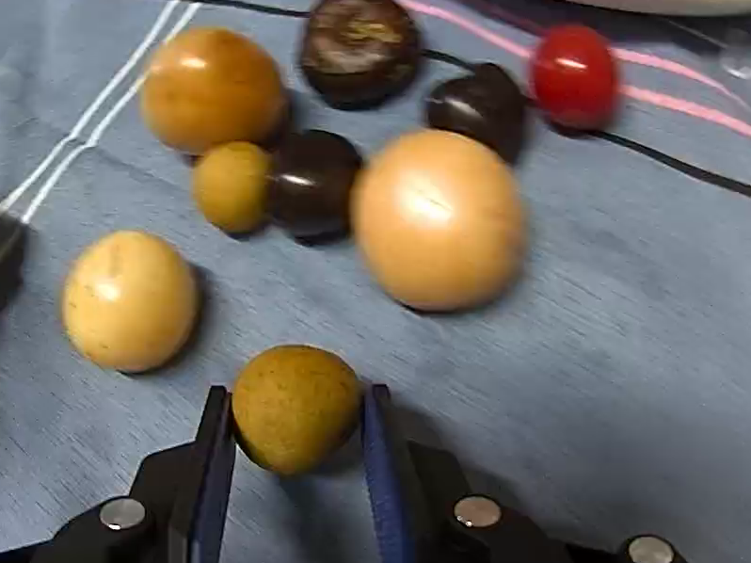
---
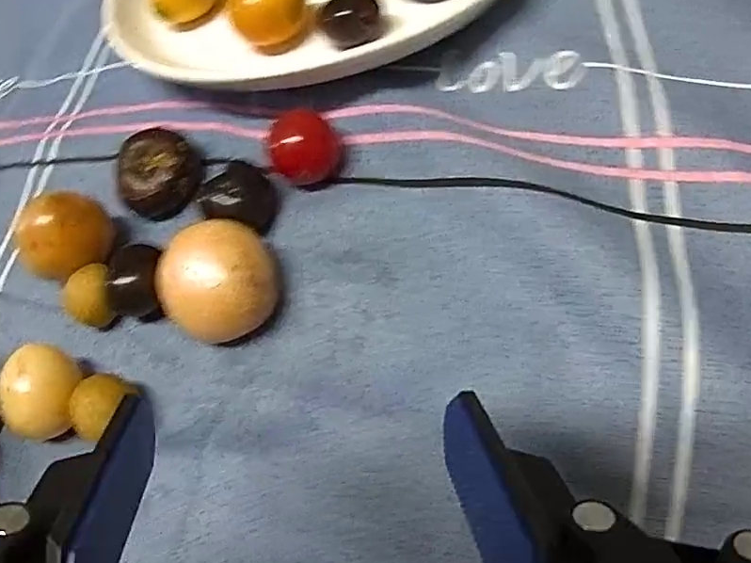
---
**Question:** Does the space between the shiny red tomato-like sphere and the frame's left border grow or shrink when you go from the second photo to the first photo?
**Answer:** Grow

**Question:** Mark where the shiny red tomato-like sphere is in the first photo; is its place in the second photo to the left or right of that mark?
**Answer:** Left

